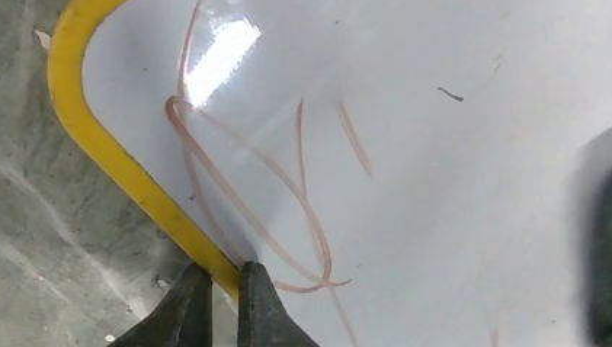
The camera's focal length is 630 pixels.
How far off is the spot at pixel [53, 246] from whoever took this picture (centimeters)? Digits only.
13.1
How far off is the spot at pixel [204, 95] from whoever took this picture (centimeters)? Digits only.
12.5
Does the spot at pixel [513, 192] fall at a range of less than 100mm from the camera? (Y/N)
N.
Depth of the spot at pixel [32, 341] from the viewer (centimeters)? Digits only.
14.2
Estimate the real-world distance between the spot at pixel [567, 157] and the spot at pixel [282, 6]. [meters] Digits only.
0.092
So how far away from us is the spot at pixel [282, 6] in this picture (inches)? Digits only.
4.8
